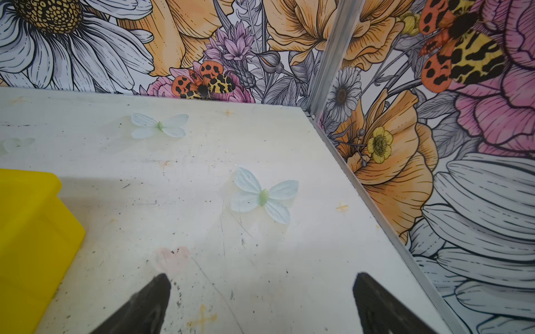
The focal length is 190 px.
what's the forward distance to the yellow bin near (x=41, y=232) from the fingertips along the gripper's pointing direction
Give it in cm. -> 5.2 centimeters.
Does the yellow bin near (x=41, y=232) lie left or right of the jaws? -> Left.
